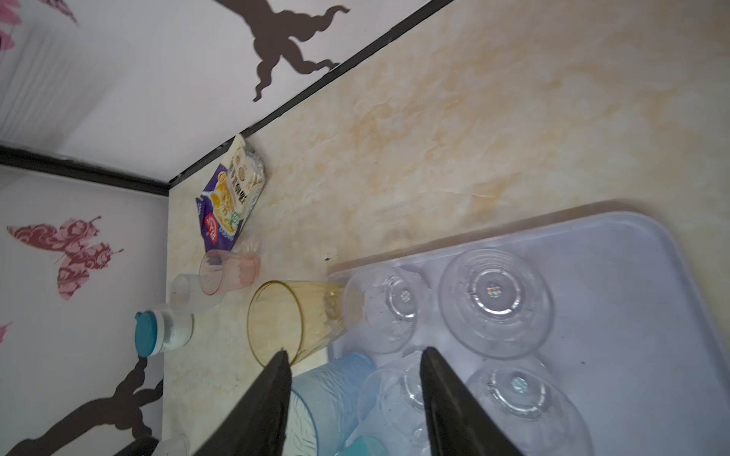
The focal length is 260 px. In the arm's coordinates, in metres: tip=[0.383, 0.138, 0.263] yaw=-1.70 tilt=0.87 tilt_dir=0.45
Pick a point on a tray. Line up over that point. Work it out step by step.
Tray: at (632, 353)
Going straight down, the gripper lands at: (467, 305)
Error right in the picture ≈ 0.131 m
Error up in the picture ≈ -0.032 m
Picture right, in the arm's axes = (cos(yaw), sin(yaw)) = (cos(-1.70), sin(-1.70)) = (-0.129, -0.992)
Picture up, in the arm's axes = (-sin(yaw), cos(yaw)) = (0.992, -0.129)
Move = error right × picture right + error up × picture up = 0.131 × (-0.129, -0.992) + (-0.032) × (0.992, -0.129) = (-0.049, -0.126) m
Target = tip + move = (0.383, 0.138) + (-0.049, -0.126) = (0.334, 0.012) m
Distance to move = √((-0.049)² + (-0.126)²) = 0.135 m
Lined up before moving (within 0.02 m)? 0.135 ≥ 0.02, so no
